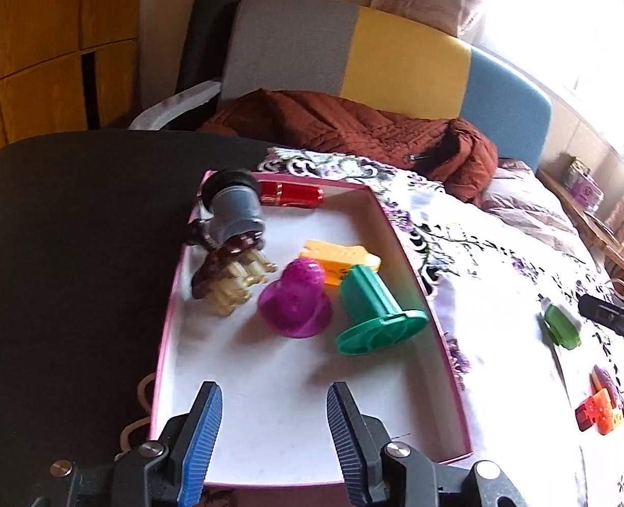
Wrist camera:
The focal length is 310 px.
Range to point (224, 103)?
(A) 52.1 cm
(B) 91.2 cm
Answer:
(B) 91.2 cm
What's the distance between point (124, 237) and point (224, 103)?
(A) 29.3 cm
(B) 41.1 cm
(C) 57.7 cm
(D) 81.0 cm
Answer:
(D) 81.0 cm
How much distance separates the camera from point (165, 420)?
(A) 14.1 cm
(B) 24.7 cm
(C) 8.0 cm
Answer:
(A) 14.1 cm
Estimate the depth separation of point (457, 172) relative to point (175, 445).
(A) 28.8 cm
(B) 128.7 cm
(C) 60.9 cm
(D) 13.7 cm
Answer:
(C) 60.9 cm
